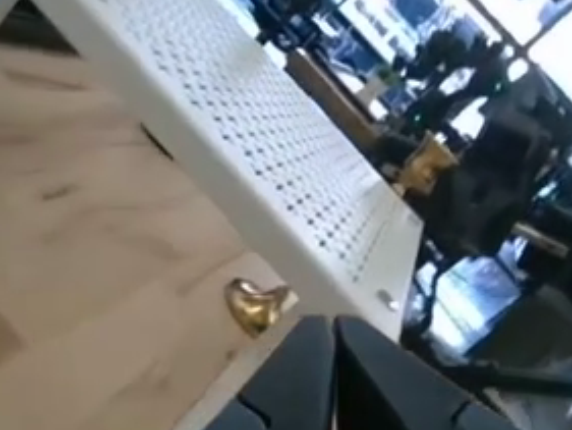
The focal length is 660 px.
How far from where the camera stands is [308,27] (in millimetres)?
4388

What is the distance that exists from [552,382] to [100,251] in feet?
1.882

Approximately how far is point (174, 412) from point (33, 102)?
26.7 centimetres

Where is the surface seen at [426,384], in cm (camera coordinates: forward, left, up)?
(7.8, -1.7, -2.0)

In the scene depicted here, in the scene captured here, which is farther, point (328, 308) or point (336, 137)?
point (336, 137)

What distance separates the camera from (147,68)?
21.0 cm

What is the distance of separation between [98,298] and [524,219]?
370mm

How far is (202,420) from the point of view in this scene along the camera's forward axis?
1.232 feet

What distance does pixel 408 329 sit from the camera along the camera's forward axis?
30.64 inches

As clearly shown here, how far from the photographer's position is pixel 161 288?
1.466 ft

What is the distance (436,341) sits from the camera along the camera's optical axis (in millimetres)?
821

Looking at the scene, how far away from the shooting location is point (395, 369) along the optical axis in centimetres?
8.2

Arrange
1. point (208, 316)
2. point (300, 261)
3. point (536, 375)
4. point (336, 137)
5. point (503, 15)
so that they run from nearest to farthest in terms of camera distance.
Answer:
point (300, 261) < point (336, 137) < point (208, 316) < point (536, 375) < point (503, 15)

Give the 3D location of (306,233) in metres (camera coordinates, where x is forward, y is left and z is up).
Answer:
(0.217, -0.007, -0.006)

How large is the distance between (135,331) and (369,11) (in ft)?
13.725

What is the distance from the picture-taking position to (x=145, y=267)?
45.0cm

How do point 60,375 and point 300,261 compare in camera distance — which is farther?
point 60,375

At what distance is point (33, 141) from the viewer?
0.453 meters

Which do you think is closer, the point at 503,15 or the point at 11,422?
the point at 11,422

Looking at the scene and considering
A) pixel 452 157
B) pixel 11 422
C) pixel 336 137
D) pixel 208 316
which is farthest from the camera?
pixel 452 157

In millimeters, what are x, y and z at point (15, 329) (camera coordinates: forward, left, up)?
(314, 131, -55)

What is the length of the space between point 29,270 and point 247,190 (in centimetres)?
19.9

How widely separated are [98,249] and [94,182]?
7.6 cm
